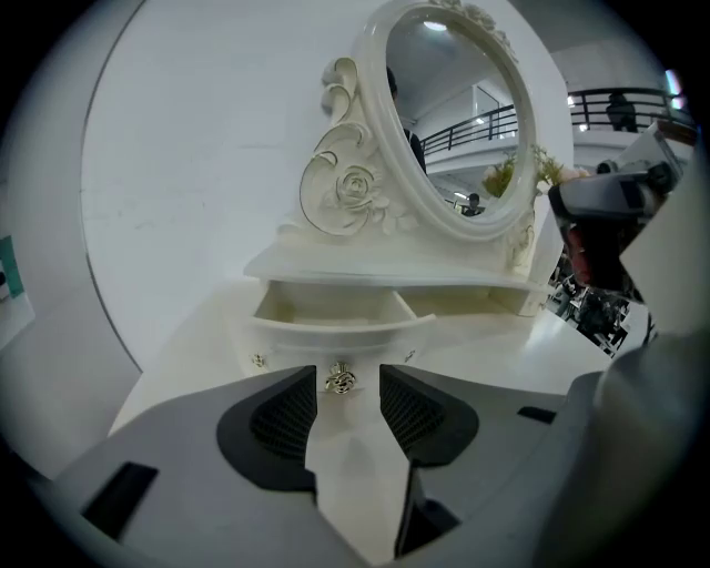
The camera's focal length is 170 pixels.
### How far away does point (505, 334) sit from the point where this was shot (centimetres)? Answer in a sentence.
The distance between the lens and point (505, 334) is 25.6cm.

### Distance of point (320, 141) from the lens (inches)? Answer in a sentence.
The camera is separated from point (320, 141) by 8.2in.

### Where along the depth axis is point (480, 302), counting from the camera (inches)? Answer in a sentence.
The estimated depth of point (480, 302) from the camera is 14.2in.

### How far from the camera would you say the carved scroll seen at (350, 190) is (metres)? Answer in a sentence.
Along the camera's viewing axis, the carved scroll seen at (350, 190) is 0.236m out.

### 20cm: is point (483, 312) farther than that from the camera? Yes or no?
yes

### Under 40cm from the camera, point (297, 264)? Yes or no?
yes

